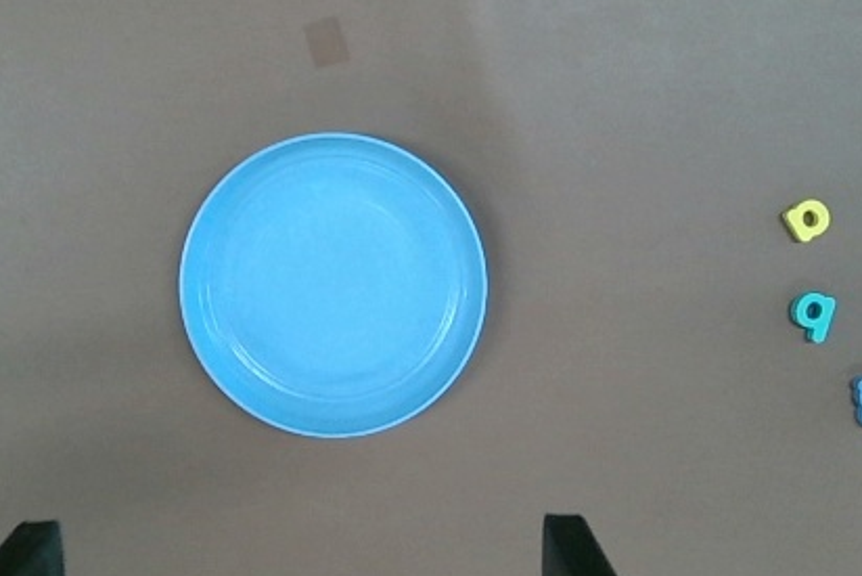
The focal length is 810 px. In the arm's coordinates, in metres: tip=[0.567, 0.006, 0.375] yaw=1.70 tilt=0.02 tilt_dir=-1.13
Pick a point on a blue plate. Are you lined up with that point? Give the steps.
Blue plate: at (331, 285)
Where the gripper would land: (355, 266)
Error right in the picture ≈ -0.016 m
Error up in the picture ≈ -0.012 m
Picture right, in the arm's axes = (cos(yaw), sin(yaw)) = (cos(1.70), sin(1.70)) = (-0.129, 0.992)
Picture up, in the arm's axes = (-sin(yaw), cos(yaw)) = (-0.992, -0.129)
Move = error right × picture right + error up × picture up = -0.016 × (-0.129, 0.992) + (-0.012) × (-0.992, -0.129) = (0.014, -0.014) m
Target = tip + move = (0.567, 0.006) + (0.014, -0.014) = (0.581, -0.008) m
Length of the move = √(0.014² + (-0.014)²) = 0.01980 m
Lined up (within 0.02 m)? 0.01980 < 0.02, so yes
